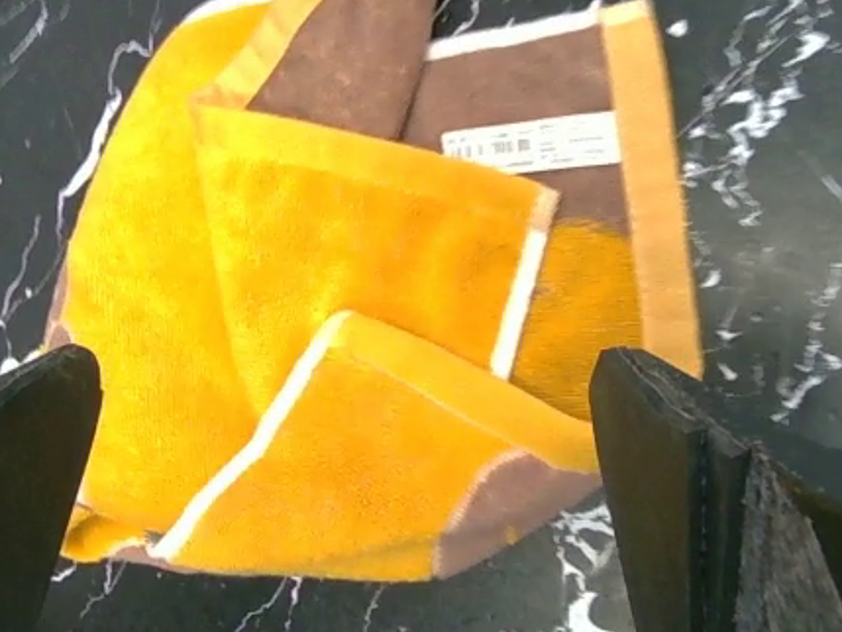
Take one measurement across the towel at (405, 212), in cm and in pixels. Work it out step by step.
Physical span ≈ 20.8 cm
Endpoints: (69, 245), (677, 187)
Span in the image = sqrt((677 - 69)^2 + (245 - 187)^2) = 611 px
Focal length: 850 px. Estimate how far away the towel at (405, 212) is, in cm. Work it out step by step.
Depth = focal length * physical span / span in the image = 850 * 20.8 / 611 = 28.9 cm
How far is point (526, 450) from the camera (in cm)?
22.6
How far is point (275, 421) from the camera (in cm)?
25.9
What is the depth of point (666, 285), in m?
0.245
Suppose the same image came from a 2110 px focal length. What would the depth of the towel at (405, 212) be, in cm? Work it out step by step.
Depth = focal length * physical span / span in the image = 2110 * 20.8 / 611 = 71.8 cm
